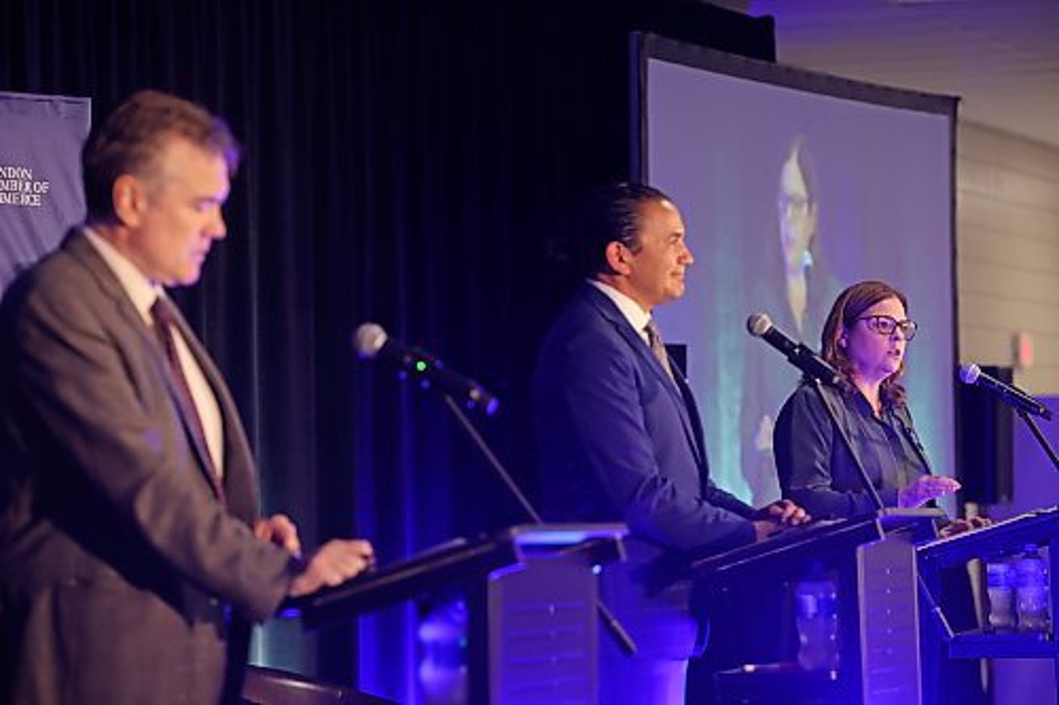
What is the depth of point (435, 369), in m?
4.387
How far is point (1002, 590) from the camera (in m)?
7.754
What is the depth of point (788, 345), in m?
5.952
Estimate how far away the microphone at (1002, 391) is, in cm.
724.4
